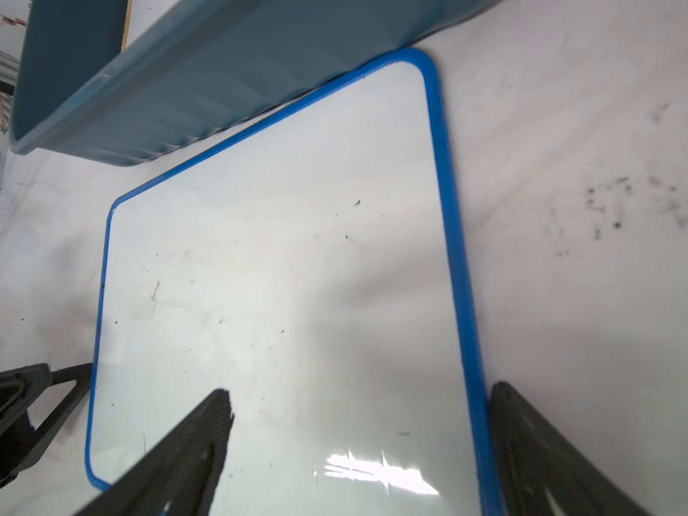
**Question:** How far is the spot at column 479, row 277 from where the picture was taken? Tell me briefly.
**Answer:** About 10.5 cm from the camera.

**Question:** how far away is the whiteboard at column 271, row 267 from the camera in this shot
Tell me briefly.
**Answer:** Roughly 15.9 cm.

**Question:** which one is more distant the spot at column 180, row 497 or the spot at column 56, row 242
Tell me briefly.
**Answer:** The spot at column 56, row 242 lies farther out.

